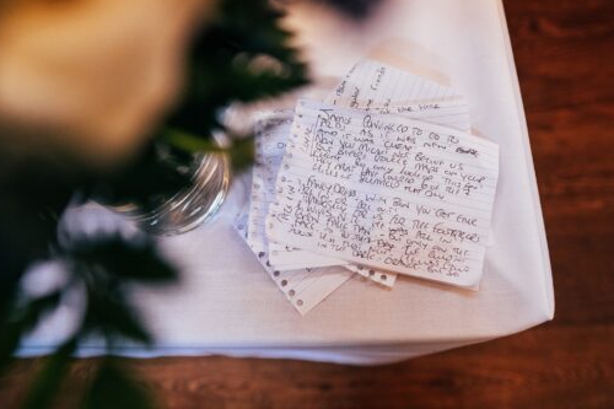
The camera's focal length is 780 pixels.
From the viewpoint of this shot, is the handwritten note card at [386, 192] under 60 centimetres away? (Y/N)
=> Y
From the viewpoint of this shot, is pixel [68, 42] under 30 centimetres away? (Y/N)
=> Y
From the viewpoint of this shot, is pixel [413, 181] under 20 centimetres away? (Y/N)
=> N
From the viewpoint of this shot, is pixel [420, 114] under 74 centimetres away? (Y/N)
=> Y
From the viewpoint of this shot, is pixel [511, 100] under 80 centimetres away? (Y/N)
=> Y
